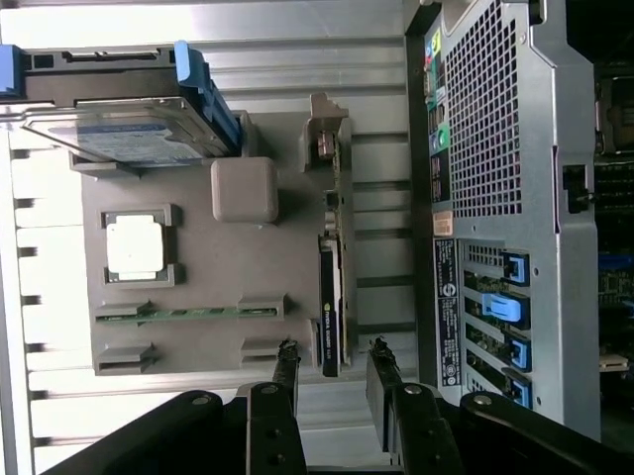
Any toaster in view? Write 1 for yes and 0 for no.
0

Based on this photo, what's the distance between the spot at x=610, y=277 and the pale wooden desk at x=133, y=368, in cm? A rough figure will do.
I don't see any pale wooden desk in this image.

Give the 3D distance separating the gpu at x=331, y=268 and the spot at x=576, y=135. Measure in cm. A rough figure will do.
about 14 cm

